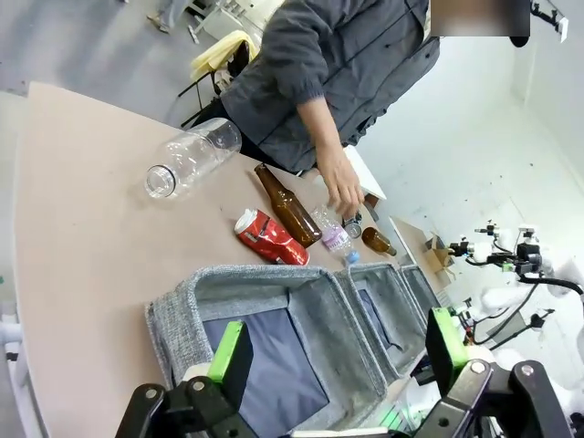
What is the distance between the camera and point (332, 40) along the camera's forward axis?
2.074 ft

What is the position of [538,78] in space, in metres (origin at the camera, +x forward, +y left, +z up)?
(2.943, -2.947, 1.937)

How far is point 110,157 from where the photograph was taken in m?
0.375

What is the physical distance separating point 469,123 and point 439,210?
132.6cm

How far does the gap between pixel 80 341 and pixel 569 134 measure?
4.624 m

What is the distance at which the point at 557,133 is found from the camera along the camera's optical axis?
3.178 metres

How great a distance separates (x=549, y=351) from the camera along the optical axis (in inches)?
104.53

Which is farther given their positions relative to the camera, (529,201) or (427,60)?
(529,201)

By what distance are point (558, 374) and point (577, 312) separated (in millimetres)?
703

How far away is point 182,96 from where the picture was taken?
2.607m

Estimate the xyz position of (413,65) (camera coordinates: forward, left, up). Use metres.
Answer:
(0.741, -0.298, 0.442)

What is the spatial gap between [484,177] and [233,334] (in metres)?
4.323

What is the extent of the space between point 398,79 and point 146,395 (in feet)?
2.859

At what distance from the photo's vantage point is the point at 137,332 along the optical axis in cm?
28.8

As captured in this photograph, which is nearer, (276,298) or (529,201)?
(276,298)

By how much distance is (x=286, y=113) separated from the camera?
0.729m

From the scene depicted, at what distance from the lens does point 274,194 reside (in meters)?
0.640

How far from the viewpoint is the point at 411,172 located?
13.433ft

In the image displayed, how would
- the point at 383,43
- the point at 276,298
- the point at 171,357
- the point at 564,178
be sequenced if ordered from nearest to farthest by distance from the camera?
the point at 171,357 → the point at 276,298 → the point at 383,43 → the point at 564,178

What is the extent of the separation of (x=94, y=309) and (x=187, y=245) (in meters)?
0.167

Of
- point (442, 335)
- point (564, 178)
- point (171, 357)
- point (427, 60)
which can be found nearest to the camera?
point (442, 335)

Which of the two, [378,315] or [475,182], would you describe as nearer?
[378,315]

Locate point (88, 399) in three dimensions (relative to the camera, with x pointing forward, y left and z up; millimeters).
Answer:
(210, 175, -135)
